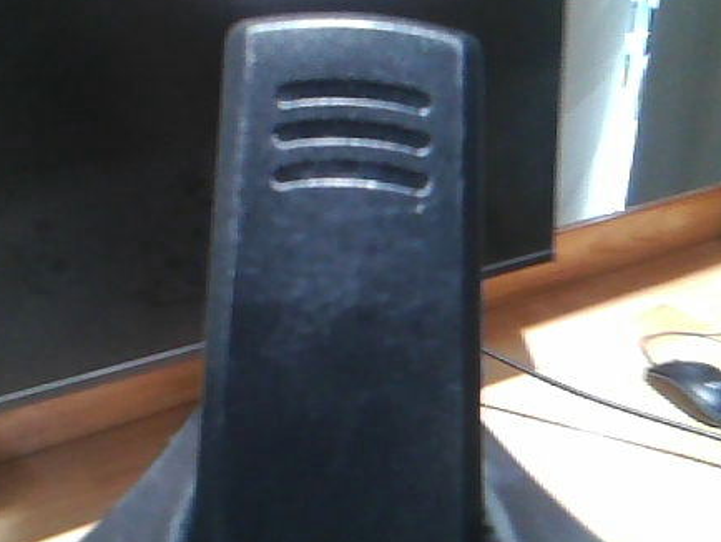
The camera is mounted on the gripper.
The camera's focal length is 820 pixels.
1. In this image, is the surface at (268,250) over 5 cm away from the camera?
Yes
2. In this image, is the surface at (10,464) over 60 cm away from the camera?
Yes
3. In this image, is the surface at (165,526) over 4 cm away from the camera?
Yes
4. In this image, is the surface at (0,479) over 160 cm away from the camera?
No
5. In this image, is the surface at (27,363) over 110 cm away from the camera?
No
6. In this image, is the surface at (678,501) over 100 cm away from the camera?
No
